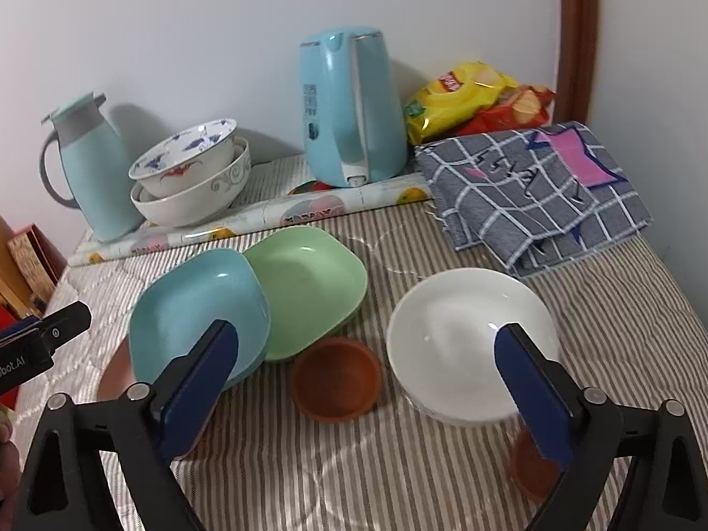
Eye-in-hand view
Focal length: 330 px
- Judging by the image, how wide do you think the blue kettle is?
A. 0.07 meters
B. 0.23 meters
C. 0.13 meters
- C
- Tell me how far into the scene the small brown bowl at 335,377 sits, measured from the camera.
A. 0.25 meters
B. 0.81 meters
C. 0.44 meters
- A
- Guess how far the blue plate at 189,313 is from the lens.
A. 0.27 meters
B. 0.17 meters
C. 0.43 meters
- A
